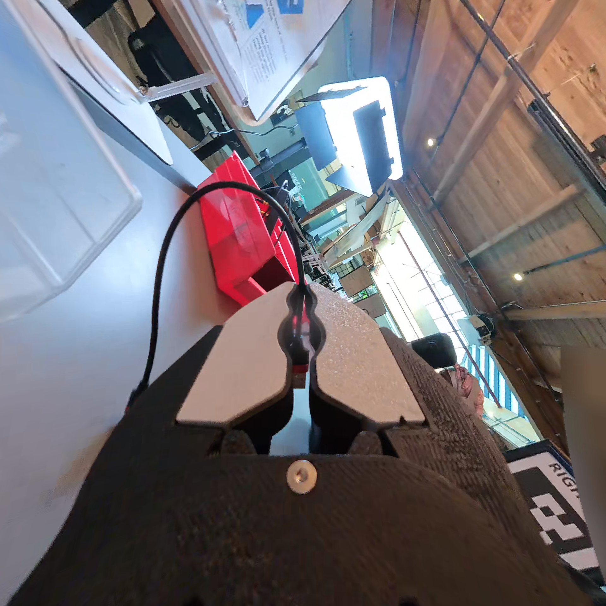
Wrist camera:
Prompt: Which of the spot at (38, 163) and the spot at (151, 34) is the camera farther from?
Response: My answer is the spot at (151, 34).

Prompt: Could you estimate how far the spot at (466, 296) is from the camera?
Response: It's about 4.89 metres away.

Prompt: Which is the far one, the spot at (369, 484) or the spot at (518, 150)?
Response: I think the spot at (518, 150).

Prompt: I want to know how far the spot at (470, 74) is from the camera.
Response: 3.12 metres, roughly.

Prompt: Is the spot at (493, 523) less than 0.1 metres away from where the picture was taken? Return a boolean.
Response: true

